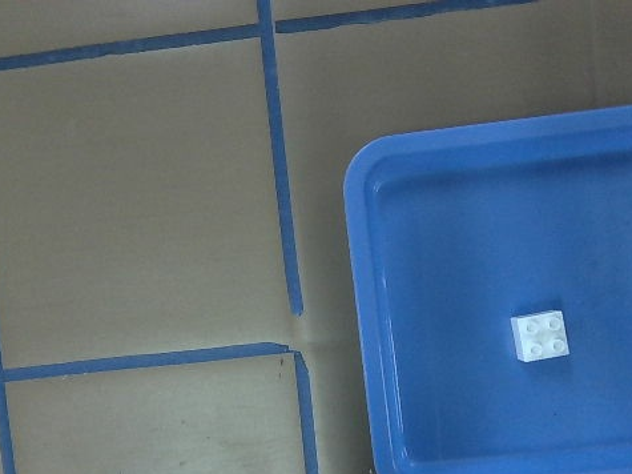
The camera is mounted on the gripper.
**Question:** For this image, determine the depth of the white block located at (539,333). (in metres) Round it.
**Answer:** around 0.44 m

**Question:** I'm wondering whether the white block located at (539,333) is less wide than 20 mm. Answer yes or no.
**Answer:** no

